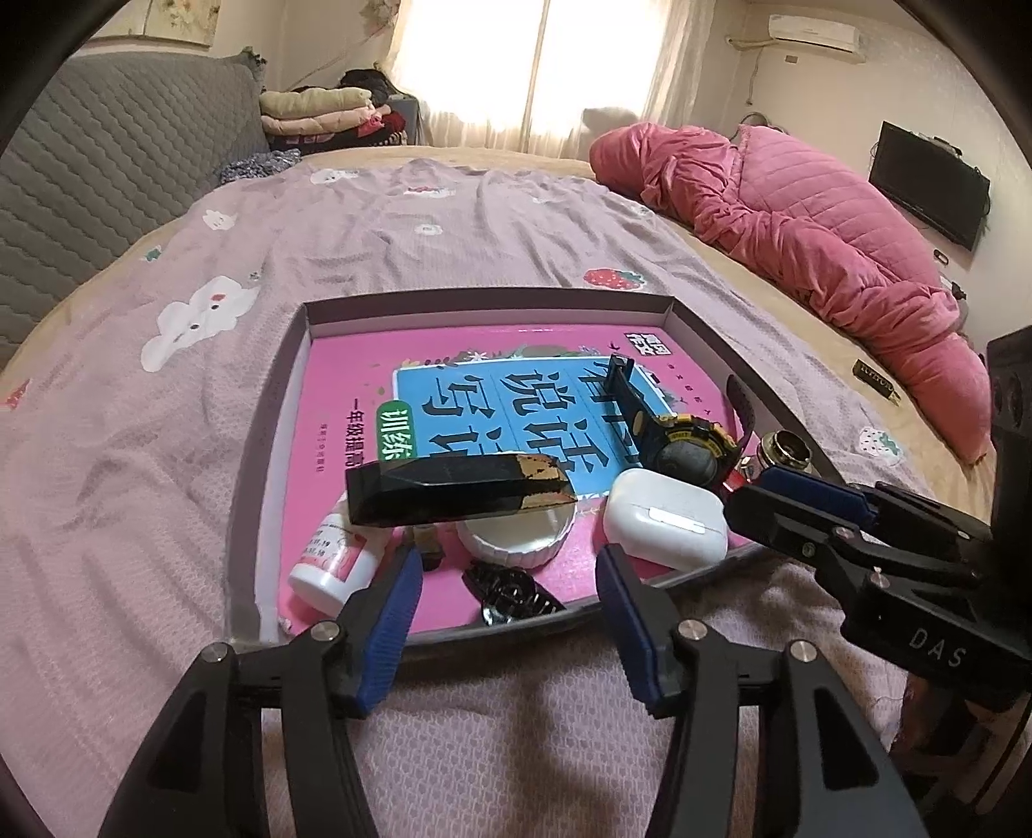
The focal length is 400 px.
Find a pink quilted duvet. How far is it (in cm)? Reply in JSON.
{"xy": [805, 218], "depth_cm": 52.8}
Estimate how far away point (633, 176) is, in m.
0.804
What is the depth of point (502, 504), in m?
0.142
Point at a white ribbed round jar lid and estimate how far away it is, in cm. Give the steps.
Pixel: (516, 531)
Edges: (467, 549), (567, 533)
Span in pixels = sqrt((567 - 467)^2 + (549 - 533)^2) = 101 px
Real span: about 3.9 cm
Depth = focal length * real span / span in pixels = 400 * 3.9 / 101 = 15.4 cm
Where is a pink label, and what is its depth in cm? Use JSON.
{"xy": [329, 561], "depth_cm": 11.8}
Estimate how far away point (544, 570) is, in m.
0.157
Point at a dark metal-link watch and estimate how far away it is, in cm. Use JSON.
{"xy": [512, 590], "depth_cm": 14.1}
